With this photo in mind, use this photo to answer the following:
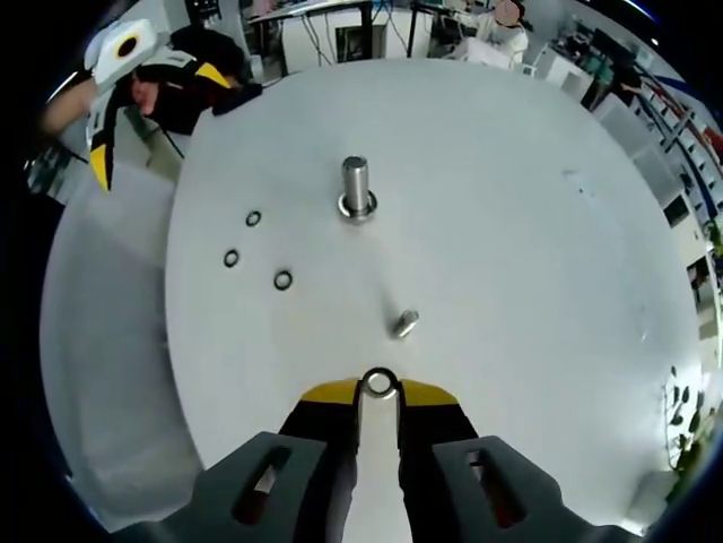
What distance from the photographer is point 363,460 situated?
0.148 meters

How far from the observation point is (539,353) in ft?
0.570

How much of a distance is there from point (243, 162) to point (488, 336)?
0.340 meters

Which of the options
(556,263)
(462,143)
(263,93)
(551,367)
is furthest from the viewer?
(263,93)

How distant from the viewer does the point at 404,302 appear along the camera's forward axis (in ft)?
0.632

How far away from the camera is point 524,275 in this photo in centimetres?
20.0

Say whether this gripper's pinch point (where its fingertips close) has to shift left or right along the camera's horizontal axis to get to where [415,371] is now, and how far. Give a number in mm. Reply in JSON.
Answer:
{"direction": "right", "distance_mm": 31}

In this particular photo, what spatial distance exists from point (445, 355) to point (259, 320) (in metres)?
0.157

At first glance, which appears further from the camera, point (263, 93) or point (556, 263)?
point (263, 93)

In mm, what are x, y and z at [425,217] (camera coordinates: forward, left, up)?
(221, -53, 56)

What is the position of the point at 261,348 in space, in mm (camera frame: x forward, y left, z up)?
(179, 90, -60)

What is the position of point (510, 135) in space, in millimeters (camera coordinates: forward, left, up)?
(282, -220, 222)

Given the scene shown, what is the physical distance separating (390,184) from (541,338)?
0.215 metres

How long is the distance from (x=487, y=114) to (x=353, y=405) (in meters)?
0.438

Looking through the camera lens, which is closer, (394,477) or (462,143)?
(394,477)

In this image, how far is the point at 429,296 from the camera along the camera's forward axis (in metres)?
0.194

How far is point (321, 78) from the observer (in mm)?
343

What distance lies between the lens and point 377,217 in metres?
0.221

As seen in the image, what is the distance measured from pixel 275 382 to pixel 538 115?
2.042 feet

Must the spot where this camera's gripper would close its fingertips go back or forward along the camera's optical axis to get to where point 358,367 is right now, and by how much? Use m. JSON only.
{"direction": "forward", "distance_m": 0.050}

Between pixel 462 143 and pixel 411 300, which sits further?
pixel 462 143

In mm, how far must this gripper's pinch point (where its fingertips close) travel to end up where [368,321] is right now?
68

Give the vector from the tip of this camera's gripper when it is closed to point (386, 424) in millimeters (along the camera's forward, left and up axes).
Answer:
(33, -9, -51)

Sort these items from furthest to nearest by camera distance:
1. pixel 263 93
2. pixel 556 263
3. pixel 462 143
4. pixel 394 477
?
1. pixel 263 93
2. pixel 462 143
3. pixel 556 263
4. pixel 394 477

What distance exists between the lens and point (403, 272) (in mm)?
202

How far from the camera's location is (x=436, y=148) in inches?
10.18

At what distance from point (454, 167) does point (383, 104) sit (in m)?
0.163
